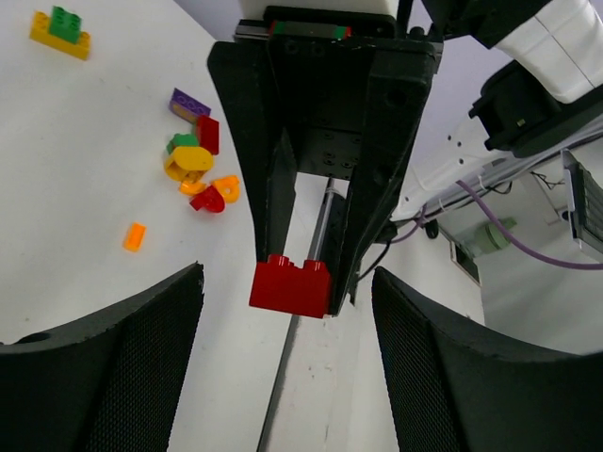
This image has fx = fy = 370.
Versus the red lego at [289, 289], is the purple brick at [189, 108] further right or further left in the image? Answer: left
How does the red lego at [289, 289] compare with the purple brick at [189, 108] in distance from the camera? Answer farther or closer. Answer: closer
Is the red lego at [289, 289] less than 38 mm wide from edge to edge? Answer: yes
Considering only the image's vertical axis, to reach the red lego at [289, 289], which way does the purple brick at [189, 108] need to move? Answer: down
